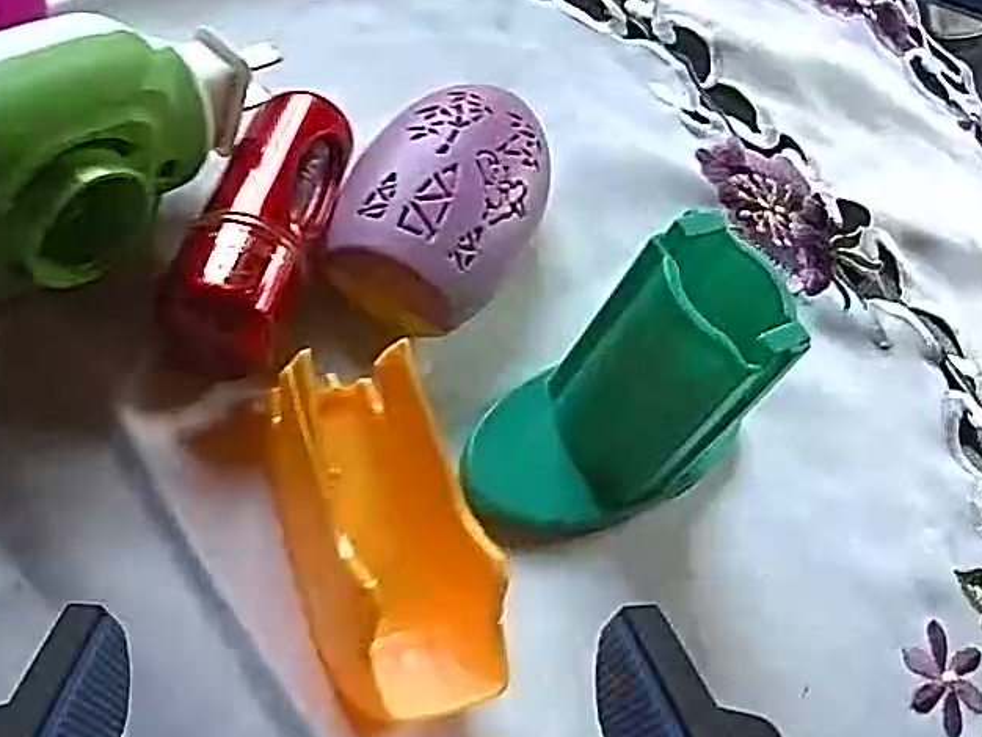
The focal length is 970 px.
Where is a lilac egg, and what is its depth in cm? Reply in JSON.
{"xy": [444, 204], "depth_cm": 20.0}
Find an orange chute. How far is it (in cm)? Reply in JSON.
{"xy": [394, 541], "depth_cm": 16.1}
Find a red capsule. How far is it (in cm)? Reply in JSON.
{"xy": [261, 228], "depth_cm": 18.4}
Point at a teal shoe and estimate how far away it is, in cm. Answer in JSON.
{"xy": [637, 392], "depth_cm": 17.5}
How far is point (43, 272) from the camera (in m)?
0.169
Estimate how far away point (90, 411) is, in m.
0.178
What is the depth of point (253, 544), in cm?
17.2
